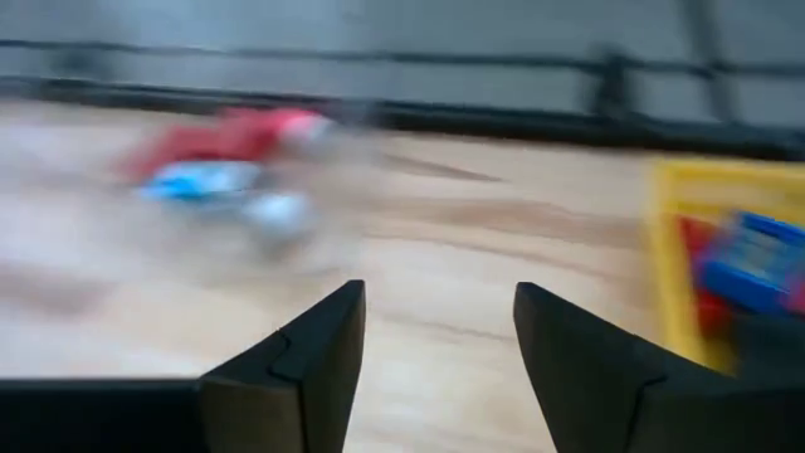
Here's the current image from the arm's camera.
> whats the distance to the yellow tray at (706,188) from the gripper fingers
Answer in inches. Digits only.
9.1
